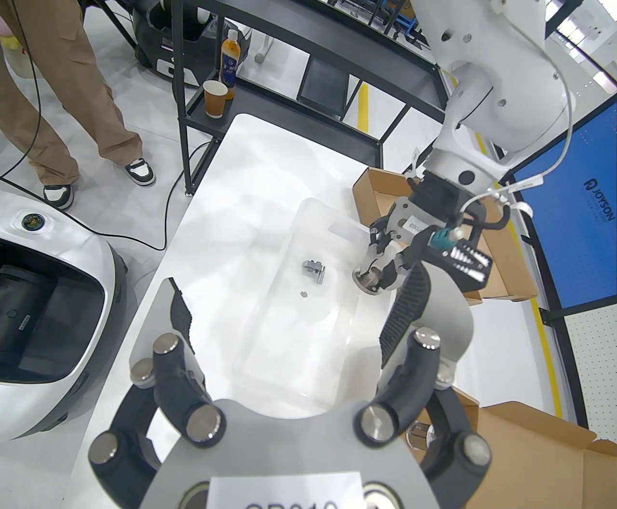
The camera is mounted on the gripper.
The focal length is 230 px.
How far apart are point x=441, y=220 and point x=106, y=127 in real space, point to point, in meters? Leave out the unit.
1.081

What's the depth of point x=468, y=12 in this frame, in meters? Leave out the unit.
0.171

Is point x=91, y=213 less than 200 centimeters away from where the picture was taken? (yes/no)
Yes.

